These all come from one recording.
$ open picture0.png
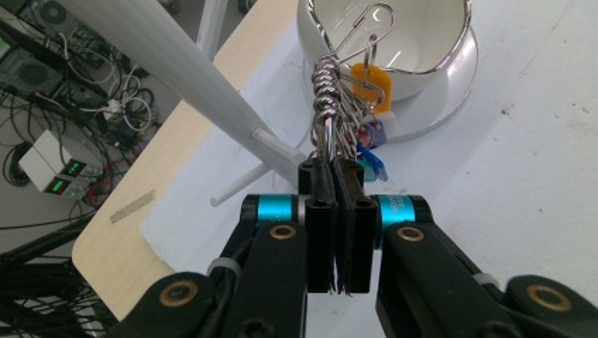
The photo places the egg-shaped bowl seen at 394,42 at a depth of 297mm.
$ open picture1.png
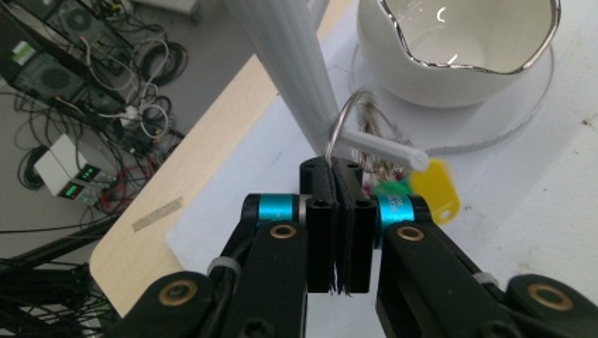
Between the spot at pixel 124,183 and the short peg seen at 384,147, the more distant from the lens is the spot at pixel 124,183.
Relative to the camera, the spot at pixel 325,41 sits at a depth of 335mm.
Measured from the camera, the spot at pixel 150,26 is 1472mm away.
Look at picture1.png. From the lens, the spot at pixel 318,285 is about 83mm away.
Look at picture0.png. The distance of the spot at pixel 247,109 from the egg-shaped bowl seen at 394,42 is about 207mm.
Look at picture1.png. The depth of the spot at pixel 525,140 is 248mm.
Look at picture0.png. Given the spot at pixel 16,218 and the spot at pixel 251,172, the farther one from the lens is the spot at pixel 16,218.
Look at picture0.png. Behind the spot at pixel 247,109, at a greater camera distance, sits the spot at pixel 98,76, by 1232mm.
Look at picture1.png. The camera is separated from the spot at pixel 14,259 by 867mm.
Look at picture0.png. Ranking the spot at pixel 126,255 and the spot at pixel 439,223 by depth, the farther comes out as the spot at pixel 126,255.
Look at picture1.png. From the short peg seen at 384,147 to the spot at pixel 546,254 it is 192mm.
